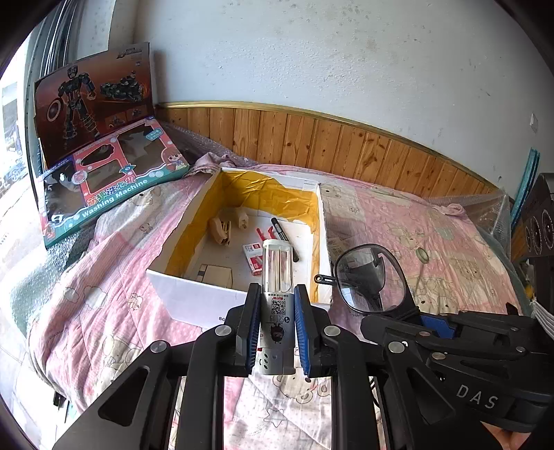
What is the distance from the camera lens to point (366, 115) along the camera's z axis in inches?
23.46

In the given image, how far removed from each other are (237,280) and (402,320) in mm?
304

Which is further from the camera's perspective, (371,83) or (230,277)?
(371,83)

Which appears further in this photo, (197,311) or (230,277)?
(230,277)

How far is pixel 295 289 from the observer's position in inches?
4.71

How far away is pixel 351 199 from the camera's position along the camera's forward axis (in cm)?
66.0

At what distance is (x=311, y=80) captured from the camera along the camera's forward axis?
547 mm

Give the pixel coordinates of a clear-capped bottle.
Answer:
(276,277)

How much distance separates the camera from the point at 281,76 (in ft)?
1.801

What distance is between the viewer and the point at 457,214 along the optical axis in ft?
2.200

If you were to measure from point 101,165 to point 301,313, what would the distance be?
0.681 meters

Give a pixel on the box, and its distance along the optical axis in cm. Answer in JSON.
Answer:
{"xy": [194, 297], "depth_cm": 24.0}

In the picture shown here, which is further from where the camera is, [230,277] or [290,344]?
[230,277]

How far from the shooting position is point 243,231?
474 millimetres

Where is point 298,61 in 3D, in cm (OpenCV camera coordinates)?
(7.1, -54.9, 50.9)

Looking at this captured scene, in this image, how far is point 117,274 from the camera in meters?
0.335

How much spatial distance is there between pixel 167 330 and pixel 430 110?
0.976 m

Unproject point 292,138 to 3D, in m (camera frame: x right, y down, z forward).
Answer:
(0.054, -0.333, 0.683)

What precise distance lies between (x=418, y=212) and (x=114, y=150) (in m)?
1.083
